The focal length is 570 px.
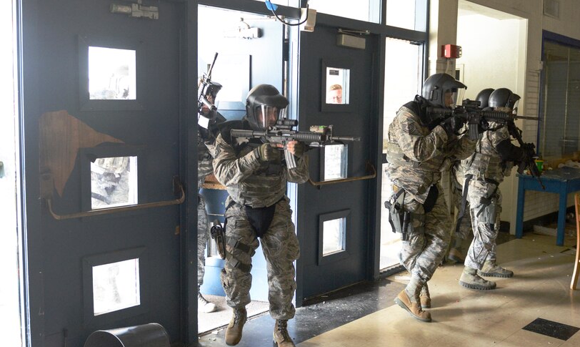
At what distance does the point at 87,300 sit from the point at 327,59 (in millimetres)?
2506

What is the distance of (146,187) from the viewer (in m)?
3.48

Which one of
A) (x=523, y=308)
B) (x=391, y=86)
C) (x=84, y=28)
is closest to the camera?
(x=84, y=28)

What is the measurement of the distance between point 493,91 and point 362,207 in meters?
1.78

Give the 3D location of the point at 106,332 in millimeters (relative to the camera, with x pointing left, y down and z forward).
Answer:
(992, 856, 3132)

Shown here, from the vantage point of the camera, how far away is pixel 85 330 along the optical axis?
3.28 metres

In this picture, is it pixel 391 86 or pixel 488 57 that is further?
pixel 488 57

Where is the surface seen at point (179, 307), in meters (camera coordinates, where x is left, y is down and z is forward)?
(0.71, 0.86, 3.73)

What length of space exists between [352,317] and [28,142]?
2560 millimetres

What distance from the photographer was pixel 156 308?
3.61 metres

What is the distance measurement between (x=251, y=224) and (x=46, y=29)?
5.29 ft

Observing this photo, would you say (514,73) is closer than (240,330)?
No

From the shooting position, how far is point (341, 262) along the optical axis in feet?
16.1

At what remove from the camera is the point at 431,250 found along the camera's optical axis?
14.0ft

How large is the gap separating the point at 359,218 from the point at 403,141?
1.13 metres

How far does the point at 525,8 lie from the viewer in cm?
691

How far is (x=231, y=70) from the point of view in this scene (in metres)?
4.54

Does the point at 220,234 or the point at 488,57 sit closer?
the point at 220,234

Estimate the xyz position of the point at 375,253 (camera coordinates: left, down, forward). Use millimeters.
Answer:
(-772, 722, 5138)

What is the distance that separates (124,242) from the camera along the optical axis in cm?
342

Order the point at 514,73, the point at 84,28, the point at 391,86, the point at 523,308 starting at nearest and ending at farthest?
the point at 84,28 < the point at 523,308 < the point at 391,86 < the point at 514,73

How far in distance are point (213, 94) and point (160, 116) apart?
0.42 m

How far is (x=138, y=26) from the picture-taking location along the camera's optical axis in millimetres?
3350
